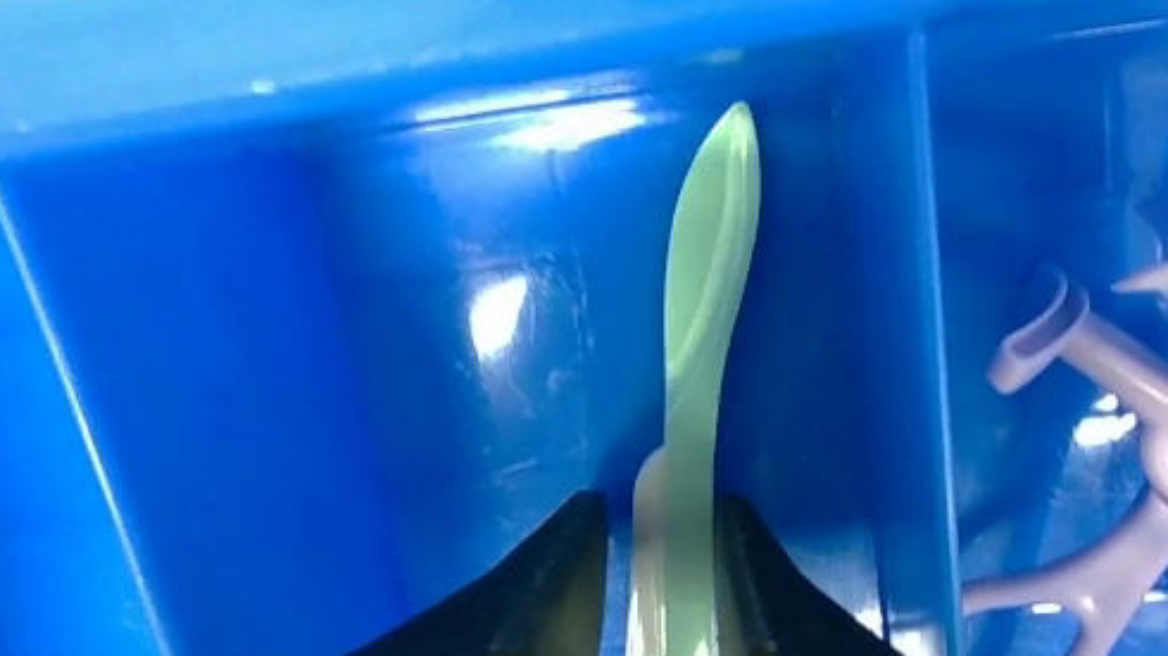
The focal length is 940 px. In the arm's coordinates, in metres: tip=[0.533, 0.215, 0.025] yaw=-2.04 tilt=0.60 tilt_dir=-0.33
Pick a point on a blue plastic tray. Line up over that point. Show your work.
Blue plastic tray: pixel (289, 219)
Spot straight below the gripper: (657, 517)
Offset right in the picture ≈ -0.051 m
Offset up in the picture ≈ 0.048 m
Picture right, in the arm's axes = (cos(yaw), sin(yaw)) = (cos(-2.04), sin(-2.04)) = (-0.452, -0.892)
Picture up, in the arm's axes = (-sin(yaw), cos(yaw)) = (0.892, -0.452)
Move = offset right × picture right + offset up × picture up = -0.051 × (-0.452, -0.892) + 0.048 × (0.892, -0.452) = (0.066, 0.024) m
Goal = tip + move = (0.533, 0.215) + (0.066, 0.024) = (0.599, 0.239) m
Distance to move = √(0.066² + 0.024²) = 0.070 m
Already lined up (within 0.02 m)? 0.070 ≥ 0.02, so no
